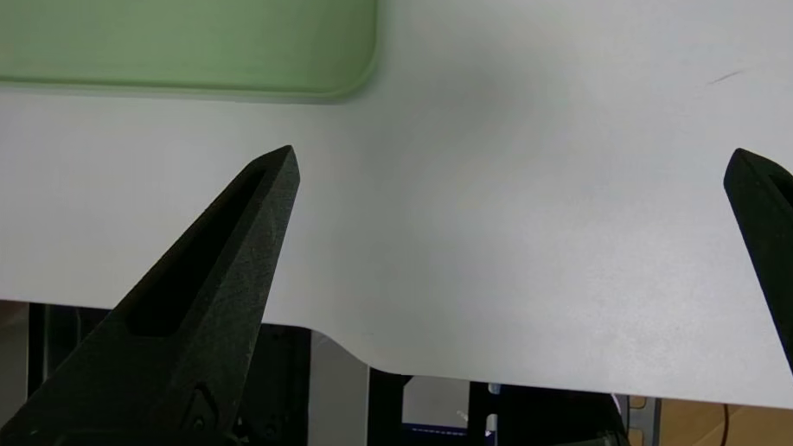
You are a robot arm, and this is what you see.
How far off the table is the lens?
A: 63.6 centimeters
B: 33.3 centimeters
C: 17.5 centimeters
B
